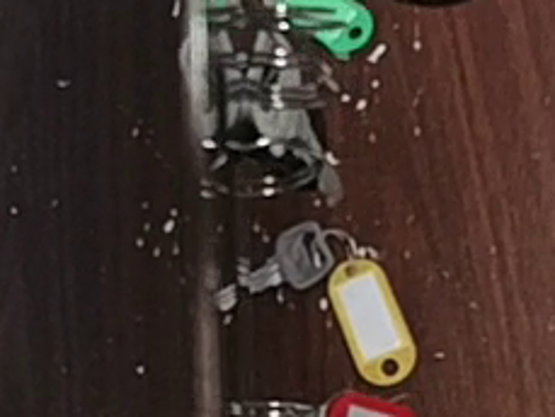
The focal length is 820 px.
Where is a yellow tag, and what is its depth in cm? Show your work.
Position in the image: (381, 343)
Endpoints: (346, 263), (397, 381)
Size in pixels = sqrt((397 - 346)^2 + (381 - 263)^2) = 129 px
Actual size ≈ 4.8 cm
Distance from the camera = focal length * actual size / size in pixels = 820 * 4.8 / 129 = 30.5 cm
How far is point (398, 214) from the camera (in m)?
0.299
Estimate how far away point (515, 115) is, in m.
0.287
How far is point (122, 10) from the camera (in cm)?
38.6
